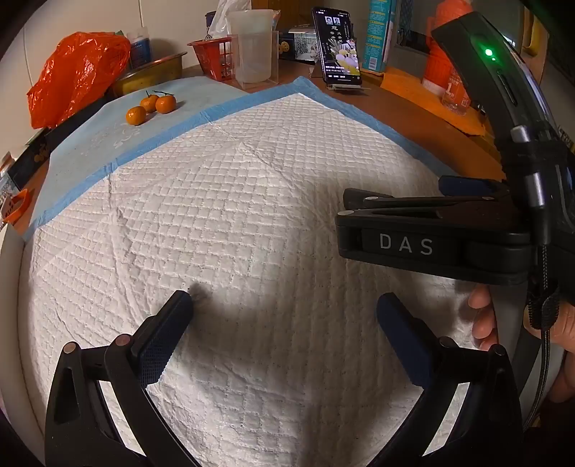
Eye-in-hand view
Looking at this photo, what's the depth of the point at column 104, row 182?
A) 10.1 cm
B) 3.3 cm
C) 5.8 cm
D) 17.6 cm
Answer: D)
Estimate the camera's range to the point at column 212, row 282.
A) 11.8 cm
B) 22.8 cm
C) 44.2 cm
D) 85.7 cm
Answer: A)
Is the point at column 231, row 301 less than 8 cm from the camera?
A) No
B) Yes
Answer: A)
If you stretched a string from the point at column 212, row 282 straight to the point at column 193, row 235, how long would it be?
A) 12.6 cm
B) 6.9 cm
C) 3.8 cm
D) 2.1 cm
Answer: C)
